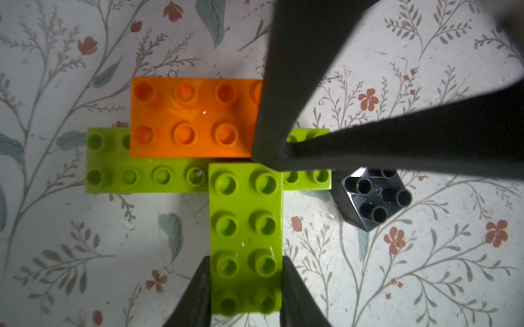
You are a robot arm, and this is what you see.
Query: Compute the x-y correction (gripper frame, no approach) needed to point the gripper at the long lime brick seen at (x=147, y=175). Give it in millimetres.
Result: Go 47 mm to the left and 44 mm up.
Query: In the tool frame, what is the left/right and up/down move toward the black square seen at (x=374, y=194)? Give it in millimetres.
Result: In the gripper frame, pointing the fingers straight at the black square seen at (x=374, y=194) calls for a shift of 68 mm to the right and 29 mm up.
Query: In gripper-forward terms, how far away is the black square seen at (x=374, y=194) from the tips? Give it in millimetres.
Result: 18 mm or so.
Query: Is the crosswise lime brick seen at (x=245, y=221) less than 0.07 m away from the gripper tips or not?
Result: yep
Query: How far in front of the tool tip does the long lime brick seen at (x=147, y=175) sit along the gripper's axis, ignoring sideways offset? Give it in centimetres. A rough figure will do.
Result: Around 1 cm forward.
